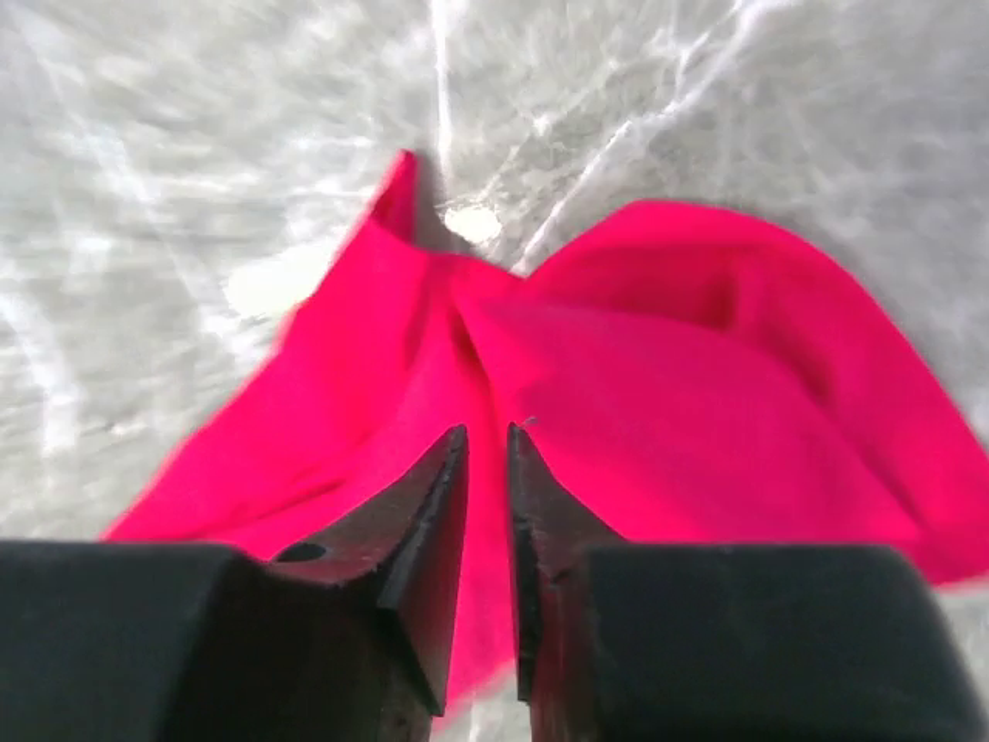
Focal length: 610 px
Distance from the claw tips to the red fabric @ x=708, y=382 is estimated at 5.3 in.
